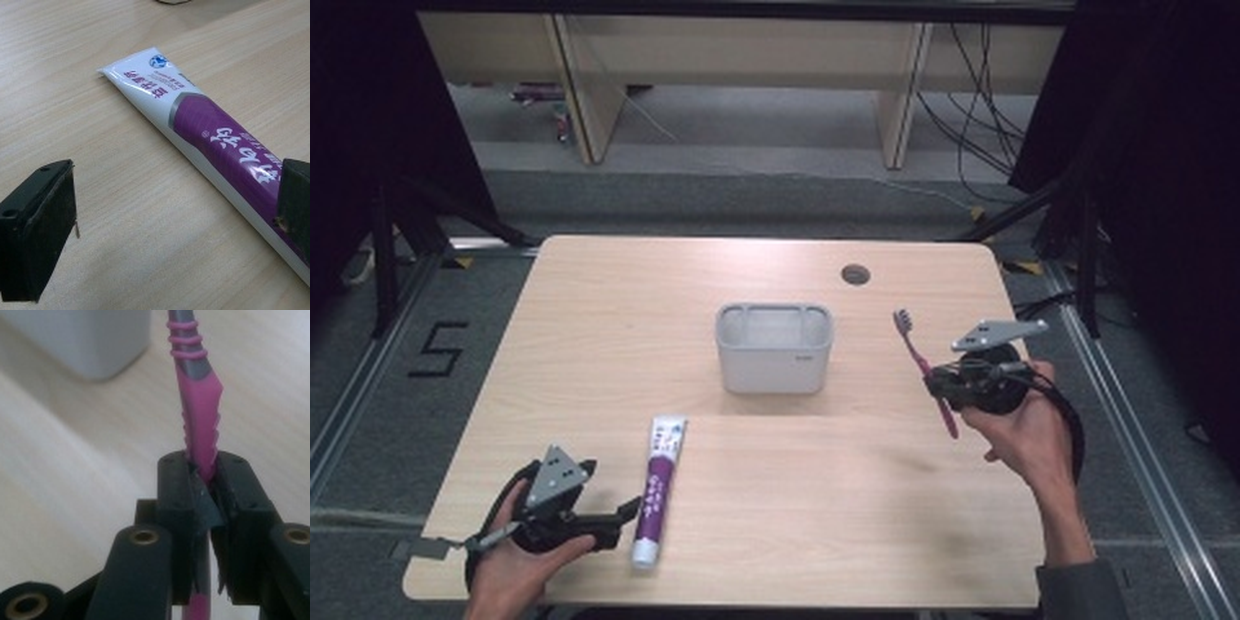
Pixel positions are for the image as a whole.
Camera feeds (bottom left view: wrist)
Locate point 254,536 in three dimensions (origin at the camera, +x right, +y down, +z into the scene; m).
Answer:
(0.021, 0.015, 0.075)

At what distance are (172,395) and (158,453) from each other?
1.95 inches

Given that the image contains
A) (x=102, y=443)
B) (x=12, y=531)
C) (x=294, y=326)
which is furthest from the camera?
(x=294, y=326)

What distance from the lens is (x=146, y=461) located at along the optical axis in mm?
242

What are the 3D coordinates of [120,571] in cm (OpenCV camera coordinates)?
(-0.6, 1.8, 6.1)

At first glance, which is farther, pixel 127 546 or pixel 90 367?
pixel 90 367

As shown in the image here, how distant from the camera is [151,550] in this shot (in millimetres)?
67

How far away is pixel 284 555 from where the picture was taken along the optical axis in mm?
64

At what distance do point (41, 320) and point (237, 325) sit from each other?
15.9 cm

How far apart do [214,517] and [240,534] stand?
0.44 inches

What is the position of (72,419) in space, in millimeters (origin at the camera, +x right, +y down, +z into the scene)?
(-59, -32, 253)

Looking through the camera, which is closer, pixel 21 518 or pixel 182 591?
pixel 182 591

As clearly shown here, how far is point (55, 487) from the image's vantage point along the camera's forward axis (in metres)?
0.233

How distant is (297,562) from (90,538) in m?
0.173

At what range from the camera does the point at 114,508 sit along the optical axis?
0.228m

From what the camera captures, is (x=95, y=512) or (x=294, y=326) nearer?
(x=95, y=512)

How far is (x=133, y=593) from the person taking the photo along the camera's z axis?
5.7 cm

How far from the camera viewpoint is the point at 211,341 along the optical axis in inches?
11.24

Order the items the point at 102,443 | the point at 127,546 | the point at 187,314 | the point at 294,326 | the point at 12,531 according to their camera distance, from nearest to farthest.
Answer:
the point at 127,546 < the point at 187,314 < the point at 12,531 < the point at 102,443 < the point at 294,326

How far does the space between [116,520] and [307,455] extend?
141mm

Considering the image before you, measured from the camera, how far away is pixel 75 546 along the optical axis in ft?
0.716

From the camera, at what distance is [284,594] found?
6.2 centimetres

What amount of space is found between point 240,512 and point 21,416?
0.216 meters
